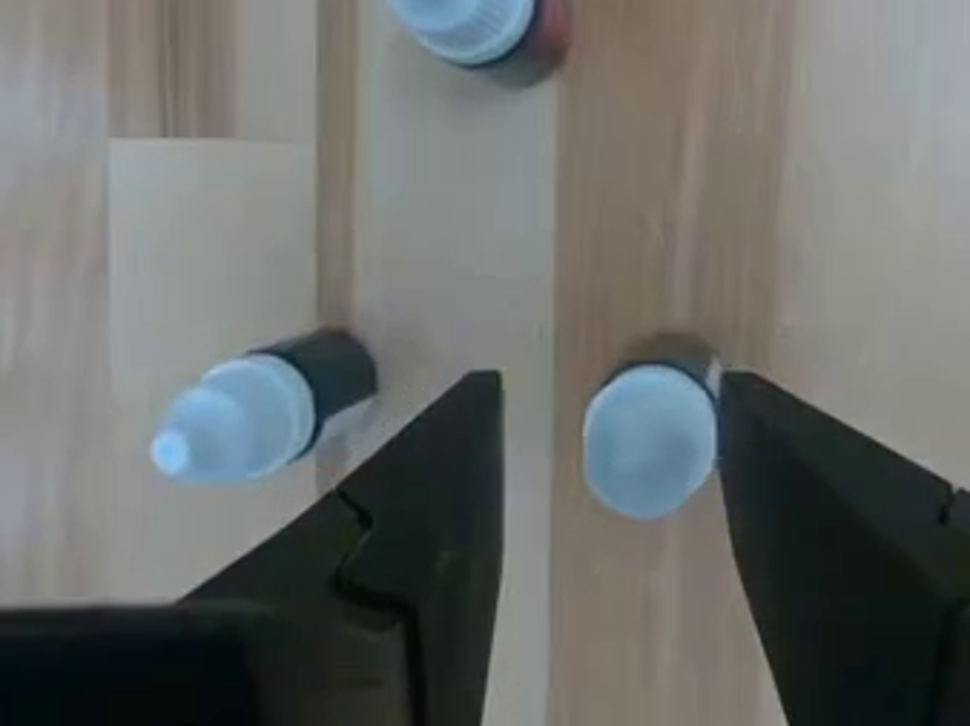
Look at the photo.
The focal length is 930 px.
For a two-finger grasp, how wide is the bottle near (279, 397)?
0.017 meters

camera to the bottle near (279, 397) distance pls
0.136 meters

